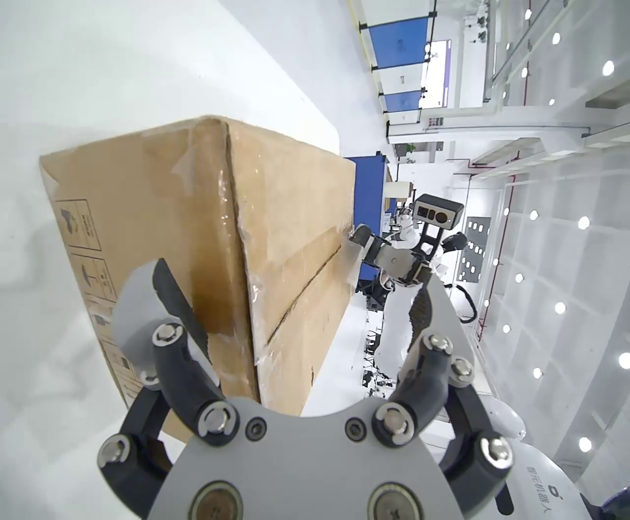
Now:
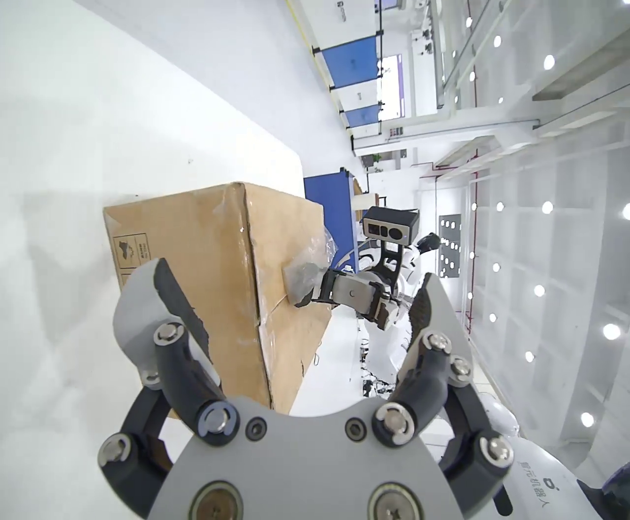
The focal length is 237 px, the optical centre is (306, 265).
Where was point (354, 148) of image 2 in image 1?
[388, 135]
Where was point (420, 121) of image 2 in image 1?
[462, 113]
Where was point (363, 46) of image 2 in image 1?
[413, 26]
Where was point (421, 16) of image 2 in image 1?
[477, 2]
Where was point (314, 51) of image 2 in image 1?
[360, 27]
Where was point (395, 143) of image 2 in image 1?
[433, 134]
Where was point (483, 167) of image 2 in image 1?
[522, 170]
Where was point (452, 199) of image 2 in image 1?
[484, 201]
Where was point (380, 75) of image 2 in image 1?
[427, 59]
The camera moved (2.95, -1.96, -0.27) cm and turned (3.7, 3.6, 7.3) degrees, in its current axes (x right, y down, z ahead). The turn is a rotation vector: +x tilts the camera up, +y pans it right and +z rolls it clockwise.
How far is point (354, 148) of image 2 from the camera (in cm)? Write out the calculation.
Same point in image 1: (388, 135)
Lens distortion: small
With the camera's turn undone = (388, 135) rotated by (-3.7, -3.6, -7.3) degrees = (354, 148)
Shift in x = 354 - 354 = 0 px, too small to triangulate
Depth ≈ 687.3 cm
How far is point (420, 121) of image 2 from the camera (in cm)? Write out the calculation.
Same point in image 1: (462, 113)
Lens distortion: too large to triangulate
Depth ≈ 626.8 cm
